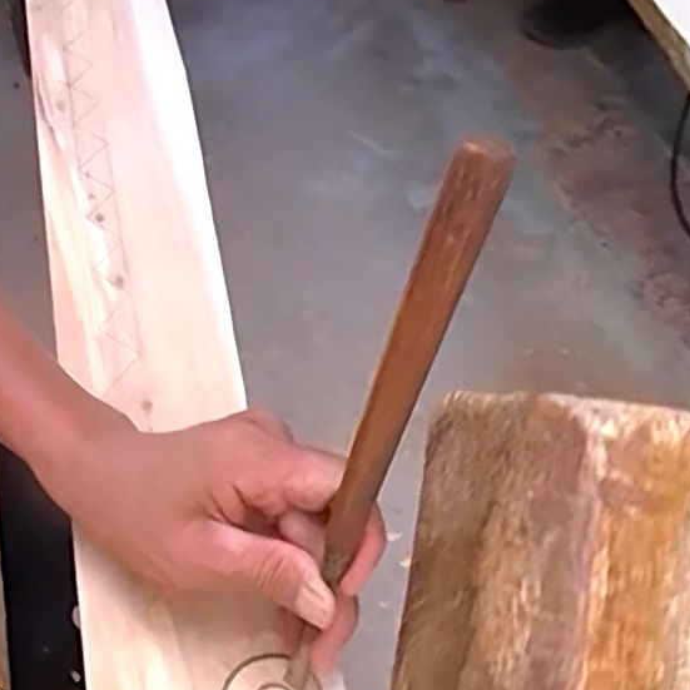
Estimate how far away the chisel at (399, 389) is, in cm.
29.8
